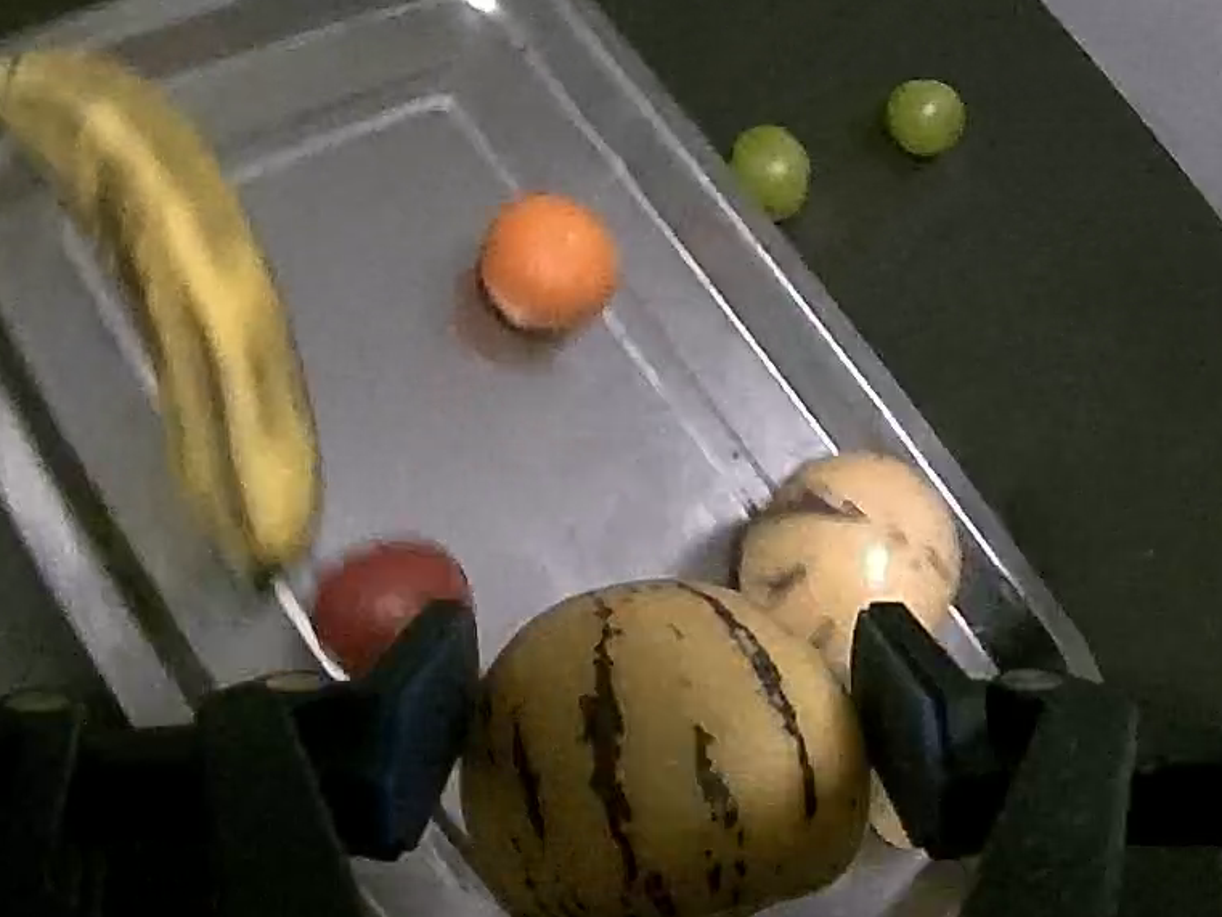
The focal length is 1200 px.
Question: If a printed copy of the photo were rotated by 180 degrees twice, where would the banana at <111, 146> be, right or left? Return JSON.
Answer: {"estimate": "left"}

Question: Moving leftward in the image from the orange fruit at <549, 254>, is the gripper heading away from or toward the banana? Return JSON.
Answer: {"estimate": "toward"}

